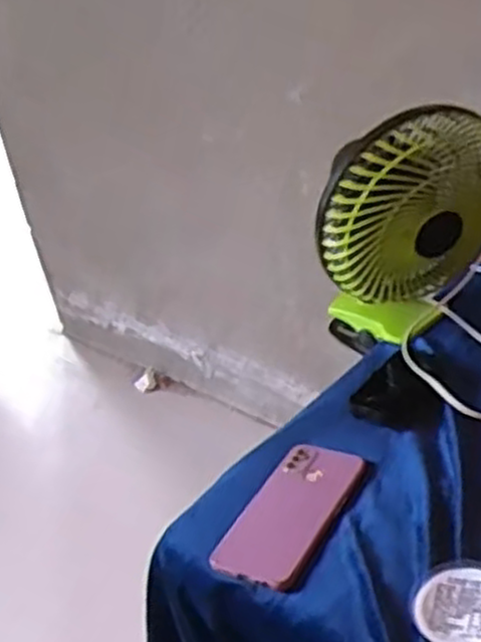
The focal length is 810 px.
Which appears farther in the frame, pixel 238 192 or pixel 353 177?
pixel 238 192

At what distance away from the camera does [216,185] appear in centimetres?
141.1

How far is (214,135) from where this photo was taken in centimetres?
135.5

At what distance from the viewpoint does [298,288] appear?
4.368ft

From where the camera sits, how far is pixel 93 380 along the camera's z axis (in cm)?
177.2

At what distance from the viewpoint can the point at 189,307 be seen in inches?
69.08

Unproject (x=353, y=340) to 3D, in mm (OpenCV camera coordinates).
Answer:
(139, 24, 989)

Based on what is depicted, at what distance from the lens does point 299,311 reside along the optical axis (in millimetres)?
1363

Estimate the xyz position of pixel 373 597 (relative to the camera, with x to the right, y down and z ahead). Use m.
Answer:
(0.101, 0.210, 0.599)

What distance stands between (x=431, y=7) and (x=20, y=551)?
2.780ft

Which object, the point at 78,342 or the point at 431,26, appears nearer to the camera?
the point at 431,26

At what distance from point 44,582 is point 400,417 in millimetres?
506

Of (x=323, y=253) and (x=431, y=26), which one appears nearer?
(x=323, y=253)

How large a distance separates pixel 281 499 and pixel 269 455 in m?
0.063

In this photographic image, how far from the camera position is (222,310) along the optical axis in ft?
5.178

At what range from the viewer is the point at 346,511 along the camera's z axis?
26.93 inches

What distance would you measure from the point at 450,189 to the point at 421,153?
97 millimetres

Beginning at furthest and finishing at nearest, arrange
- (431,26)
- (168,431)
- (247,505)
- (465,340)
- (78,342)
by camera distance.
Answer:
(78,342) > (168,431) > (431,26) > (465,340) > (247,505)

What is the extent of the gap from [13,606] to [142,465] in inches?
29.94

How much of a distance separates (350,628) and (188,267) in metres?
1.177

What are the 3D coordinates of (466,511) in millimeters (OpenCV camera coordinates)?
(187, 158, 657)

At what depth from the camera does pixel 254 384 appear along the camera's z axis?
1.570 meters

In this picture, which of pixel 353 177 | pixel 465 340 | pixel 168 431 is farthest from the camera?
pixel 168 431
